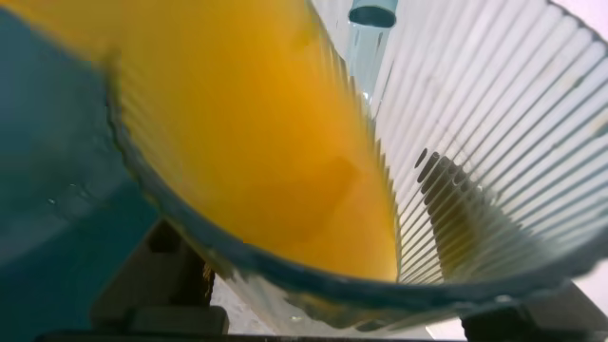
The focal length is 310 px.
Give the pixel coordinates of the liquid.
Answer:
(246, 142)

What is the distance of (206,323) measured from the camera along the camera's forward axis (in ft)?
0.203

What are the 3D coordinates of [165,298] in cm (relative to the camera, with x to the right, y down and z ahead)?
(-3.0, 2.7, 6.8)

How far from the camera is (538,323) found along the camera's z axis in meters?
0.066

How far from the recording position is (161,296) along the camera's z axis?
68 millimetres

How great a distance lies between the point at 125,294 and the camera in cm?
6.7

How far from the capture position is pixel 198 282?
0.263 feet

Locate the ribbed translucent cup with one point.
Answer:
[494,142]

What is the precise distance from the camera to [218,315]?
0.208 ft

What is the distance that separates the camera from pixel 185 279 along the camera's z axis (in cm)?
7.4

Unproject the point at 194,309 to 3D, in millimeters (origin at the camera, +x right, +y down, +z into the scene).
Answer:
(-23, 28, 65)

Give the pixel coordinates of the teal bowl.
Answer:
(47,218)

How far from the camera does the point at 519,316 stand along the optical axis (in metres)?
0.070
